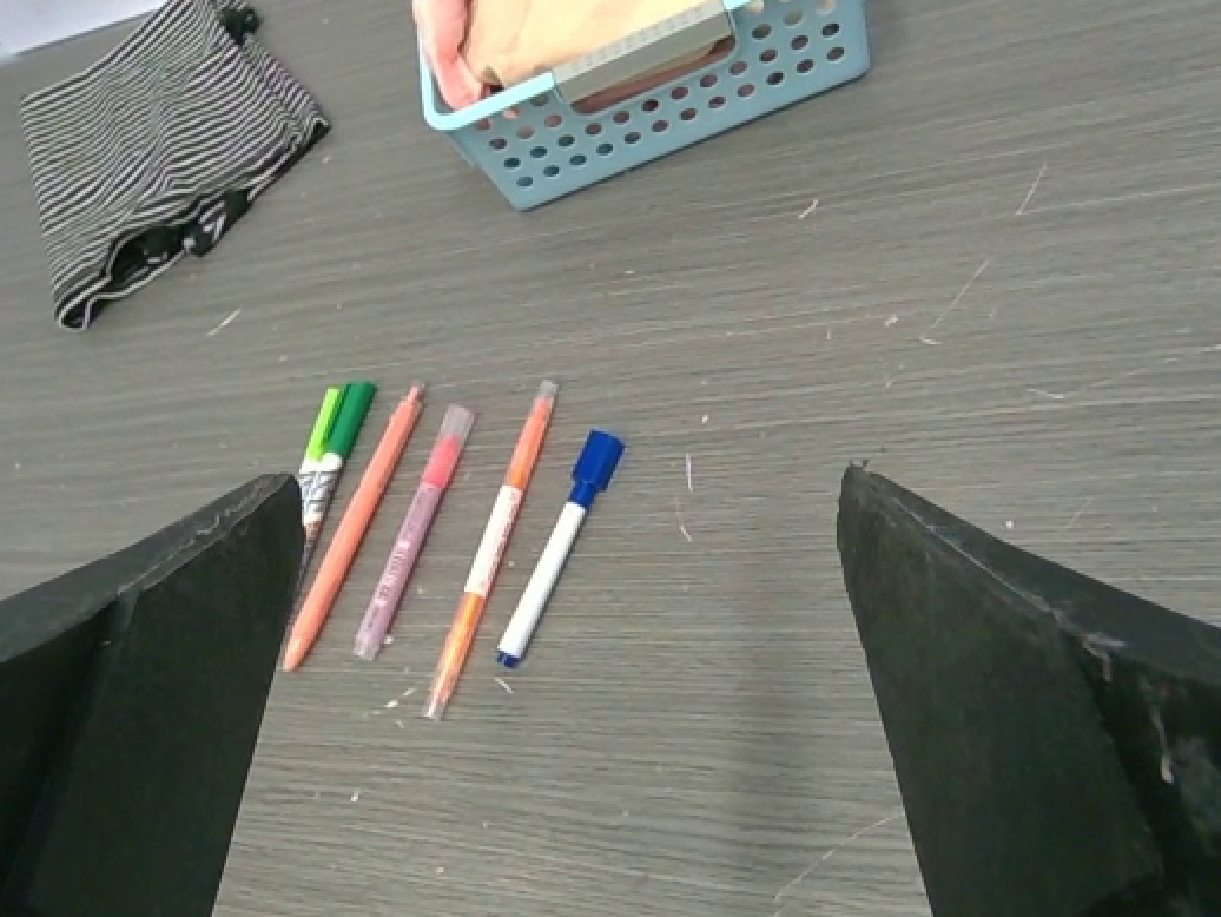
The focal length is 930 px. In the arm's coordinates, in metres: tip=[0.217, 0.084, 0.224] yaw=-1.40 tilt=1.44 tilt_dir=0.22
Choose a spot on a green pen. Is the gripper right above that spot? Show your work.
Green pen: at (359, 394)
Going straight down, the gripper lands at: (803, 732)
Error right in the picture ≈ -0.197 m
Error up in the picture ≈ 0.175 m
Picture right, in the arm's axes = (cos(yaw), sin(yaw)) = (cos(-1.40), sin(-1.40)) = (0.170, -0.985)
Picture up, in the arm's axes = (-sin(yaw), cos(yaw)) = (0.985, 0.170)
Move = error right * picture right + error up * picture up = -0.197 * (0.170, -0.985) + 0.175 * (0.985, 0.170) = (0.139, 0.224) m
Target = tip + move = (0.217, 0.084) + (0.139, 0.224) = (0.356, 0.308) m
Distance to move = sqrt(0.139^2 + 0.224^2) = 0.264 m
Lined up (within 0.02 m)? 0.264 >= 0.02, so no
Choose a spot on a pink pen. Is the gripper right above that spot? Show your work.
Pink pen: at (441, 460)
Going straight down, the gripper lands at: (803, 732)
Error right in the picture ≈ -0.146 m
Error up in the picture ≈ 0.128 m
Picture right, in the arm's axes = (cos(yaw), sin(yaw)) = (cos(-1.40), sin(-1.40)) = (0.170, -0.985)
Picture up, in the arm's axes = (-sin(yaw), cos(yaw)) = (0.985, 0.170)
Move = error right * picture right + error up * picture up = -0.146 * (0.170, -0.985) + 0.128 * (0.985, 0.170) = (0.101, 0.166) m
Target = tip + move = (0.217, 0.084) + (0.101, 0.166) = (0.318, 0.250) m
Distance to move = sqrt(0.101^2 + 0.166^2) = 0.194 m
Lined up (within 0.02 m)? 0.194 >= 0.02, so no
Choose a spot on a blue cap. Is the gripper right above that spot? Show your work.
Blue cap: at (595, 470)
Going straight down, the gripper lands at: (803, 732)
Error right in the picture ≈ -0.071 m
Error up in the picture ≈ 0.110 m
Picture right, in the arm's axes = (cos(yaw), sin(yaw)) = (cos(-1.40), sin(-1.40)) = (0.170, -0.985)
Picture up, in the arm's axes = (-sin(yaw), cos(yaw)) = (0.985, 0.170)
Move = error right * picture right + error up * picture up = -0.071 * (0.170, -0.985) + 0.110 * (0.985, 0.170) = (0.096, 0.089) m
Target = tip + move = (0.217, 0.084) + (0.096, 0.089) = (0.313, 0.173) m
Distance to move = sqrt(0.096^2 + 0.089^2) = 0.131 m
Lined up (within 0.02 m)? 0.131 >= 0.02, so no
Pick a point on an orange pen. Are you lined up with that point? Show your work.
Orange pen: at (338, 559)
Going straight down, the gripper lands at: (803, 732)
Error right in the picture ≈ -0.199 m
Error up in the picture ≈ 0.088 m
Picture right, in the arm's axes = (cos(yaw), sin(yaw)) = (cos(-1.40), sin(-1.40)) = (0.170, -0.985)
Picture up, in the arm's axes = (-sin(yaw), cos(yaw)) = (0.985, 0.170)
Move = error right * picture right + error up * picture up = -0.199 * (0.170, -0.985) + 0.088 * (0.985, 0.170) = (0.053, 0.211) m
Target = tip + move = (0.217, 0.084) + (0.053, 0.211) = (0.270, 0.295) m
Distance to move = sqrt(0.053^2 + 0.211^2) = 0.218 m
Lined up (within 0.02 m)? 0.218 >= 0.02, so no
